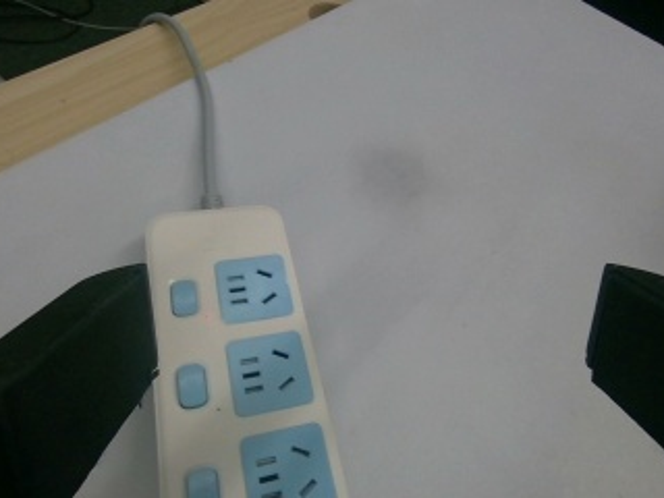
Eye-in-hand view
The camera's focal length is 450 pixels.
What's the distance from my viewpoint to the surface at (318, 355)? I need it in cm.
=> Around 23.9 centimetres.
Is the surface at (472, 384) less than 20 centimetres out from the lens? Answer yes or no.
=> No.
Find the depth of the surface at (216, 129). I need it in cm.
=> Around 30.7 centimetres.
Distance from camera: which is greater, the surface at (559, 440) or the surface at (656, 88)?
=> The surface at (656, 88).
How far from the camera would you say the surface at (129, 349) is? I need it in cm.
=> Around 7.6 centimetres.
Please tell me the depth of the surface at (461, 443) as seen from the camera. I need it in cm.
=> Around 22.8 centimetres.
